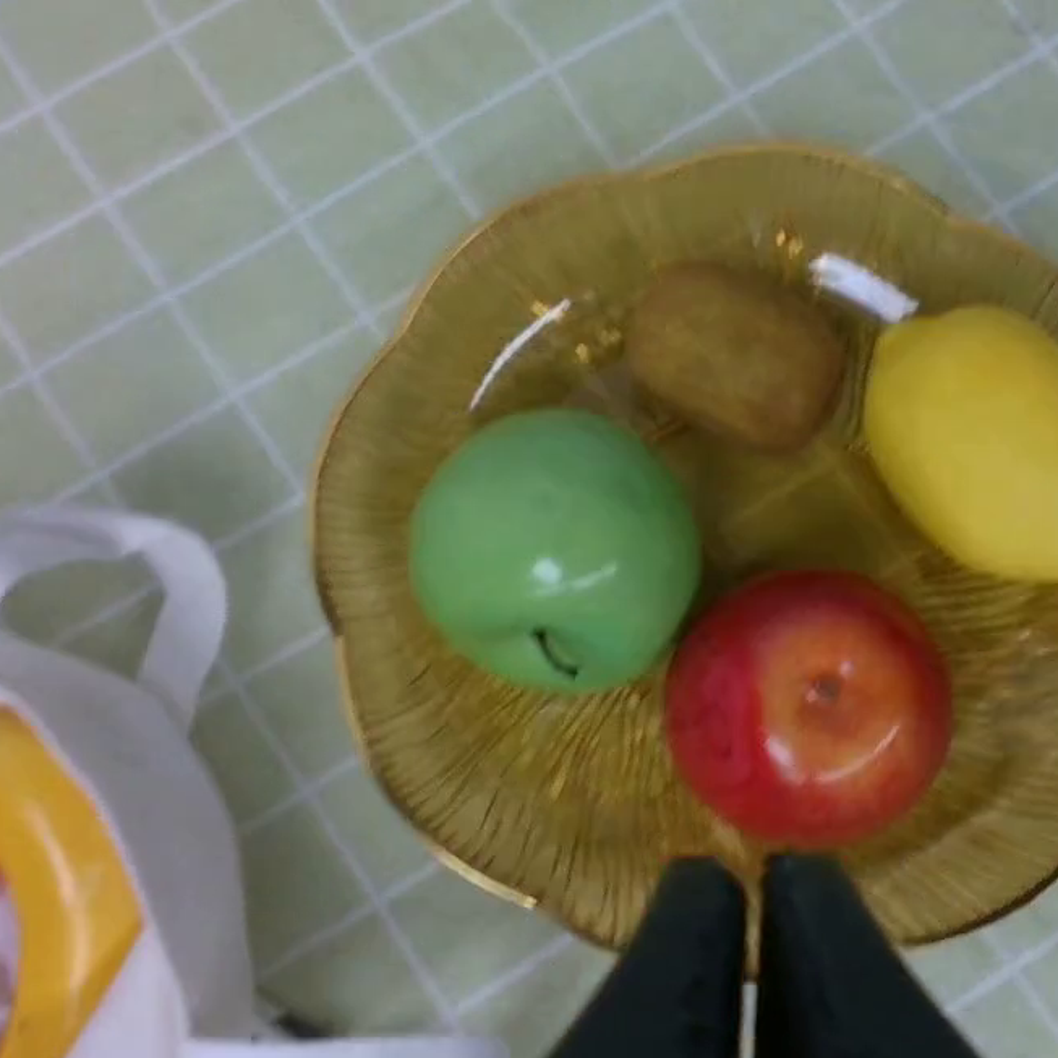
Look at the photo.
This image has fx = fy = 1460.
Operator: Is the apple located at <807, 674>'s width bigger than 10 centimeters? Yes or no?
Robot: No.
